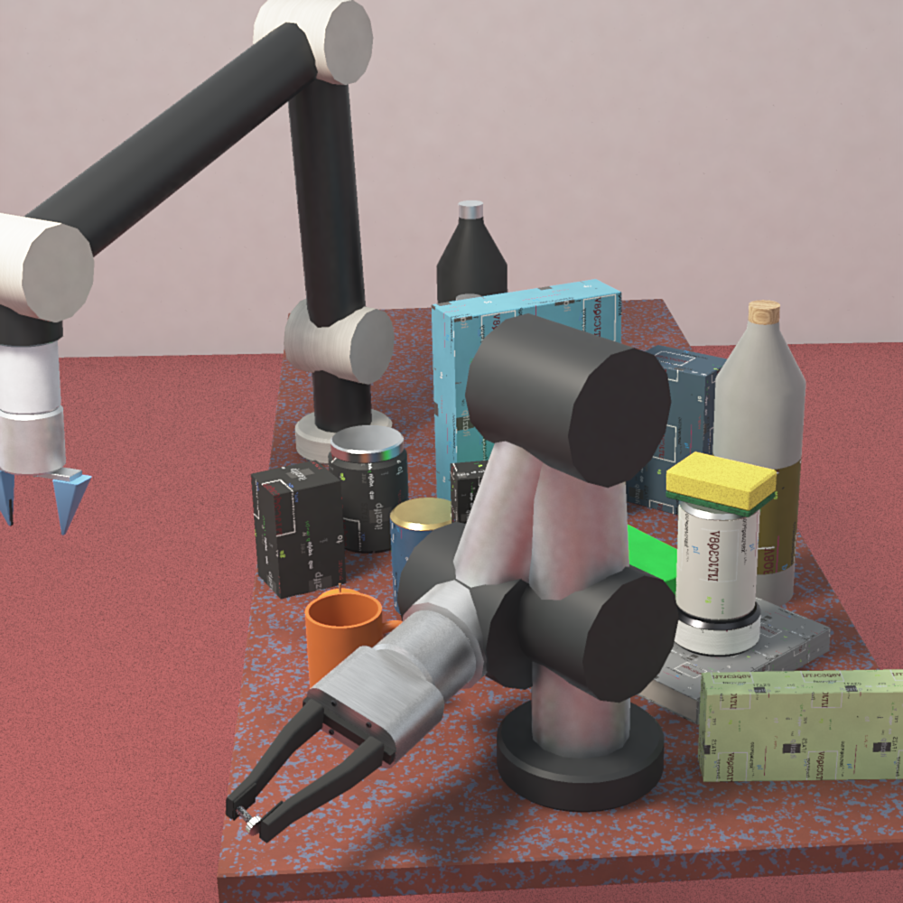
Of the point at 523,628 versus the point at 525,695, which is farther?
the point at 525,695

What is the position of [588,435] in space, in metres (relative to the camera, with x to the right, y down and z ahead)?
(0.102, -0.012, 1.228)

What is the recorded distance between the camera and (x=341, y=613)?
151.3cm

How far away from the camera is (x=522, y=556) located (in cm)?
132.9

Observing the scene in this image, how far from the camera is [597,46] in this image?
13.888 ft

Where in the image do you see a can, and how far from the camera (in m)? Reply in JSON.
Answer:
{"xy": [716, 563], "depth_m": 1.512}

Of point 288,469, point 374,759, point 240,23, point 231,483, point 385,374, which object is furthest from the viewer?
point 240,23

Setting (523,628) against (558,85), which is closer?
(523,628)

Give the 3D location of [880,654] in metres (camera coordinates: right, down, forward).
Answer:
(0.763, 0.360, 2.940)

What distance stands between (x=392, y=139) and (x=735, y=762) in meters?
3.15

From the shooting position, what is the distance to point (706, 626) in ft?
5.04

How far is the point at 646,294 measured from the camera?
14.703 ft

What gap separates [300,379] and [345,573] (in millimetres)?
658

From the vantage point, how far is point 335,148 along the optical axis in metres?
1.93

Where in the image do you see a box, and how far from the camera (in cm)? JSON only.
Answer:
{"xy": [299, 528], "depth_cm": 171.3}

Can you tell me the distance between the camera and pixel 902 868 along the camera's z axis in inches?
52.39

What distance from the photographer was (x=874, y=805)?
1.37 metres

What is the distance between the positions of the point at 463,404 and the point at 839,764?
573 millimetres

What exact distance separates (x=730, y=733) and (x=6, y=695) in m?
1.81
